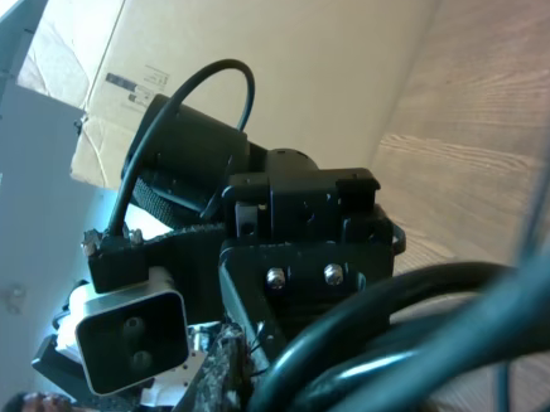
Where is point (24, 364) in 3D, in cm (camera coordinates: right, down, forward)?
(-233.7, 148.4, 386.6)

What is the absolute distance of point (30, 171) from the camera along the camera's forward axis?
11.817 feet

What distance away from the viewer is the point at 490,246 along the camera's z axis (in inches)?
21.04

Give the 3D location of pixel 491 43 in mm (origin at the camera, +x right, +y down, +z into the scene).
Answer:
(374, -281, 693)

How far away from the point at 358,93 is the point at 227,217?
89.7 cm

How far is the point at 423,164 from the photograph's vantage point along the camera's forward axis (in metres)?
0.77

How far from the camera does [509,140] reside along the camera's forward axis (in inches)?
22.37

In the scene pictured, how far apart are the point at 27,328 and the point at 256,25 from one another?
395.6cm

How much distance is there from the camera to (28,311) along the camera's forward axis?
12.435 ft

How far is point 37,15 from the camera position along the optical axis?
339.1 cm

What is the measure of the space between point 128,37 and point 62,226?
10.607 feet

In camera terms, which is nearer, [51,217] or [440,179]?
[440,179]

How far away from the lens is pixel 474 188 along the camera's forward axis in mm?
606

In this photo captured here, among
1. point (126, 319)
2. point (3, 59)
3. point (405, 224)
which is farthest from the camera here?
point (3, 59)

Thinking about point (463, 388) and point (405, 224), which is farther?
point (405, 224)

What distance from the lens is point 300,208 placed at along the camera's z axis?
163 mm

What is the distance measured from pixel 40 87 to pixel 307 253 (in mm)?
978

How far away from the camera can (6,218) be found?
3.65m

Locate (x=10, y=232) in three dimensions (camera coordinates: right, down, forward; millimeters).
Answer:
(-2349, 235, 3667)

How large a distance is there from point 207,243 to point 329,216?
6.2 cm

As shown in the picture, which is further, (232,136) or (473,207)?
(473,207)

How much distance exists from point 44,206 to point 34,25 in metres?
1.53

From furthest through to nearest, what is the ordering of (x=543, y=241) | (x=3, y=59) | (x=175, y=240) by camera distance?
(x=3, y=59) > (x=543, y=241) > (x=175, y=240)
